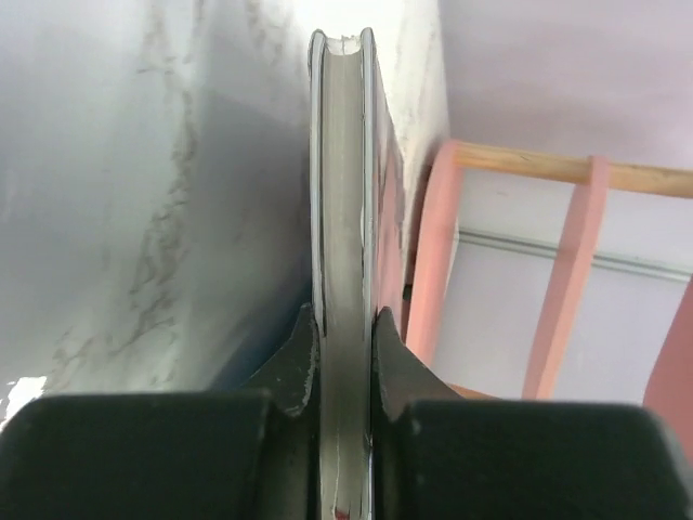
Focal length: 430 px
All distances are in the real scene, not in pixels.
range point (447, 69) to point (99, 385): 525 mm
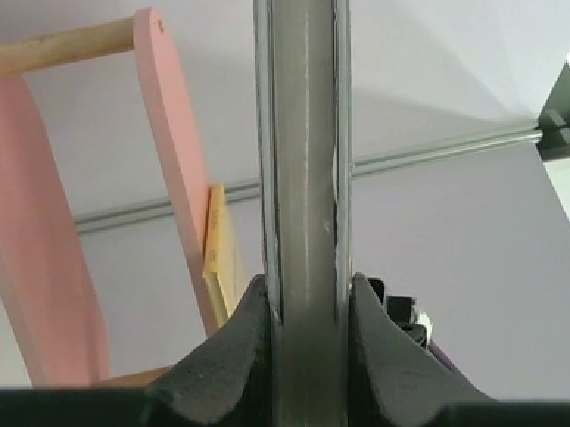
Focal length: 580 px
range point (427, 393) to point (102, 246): 1029 mm
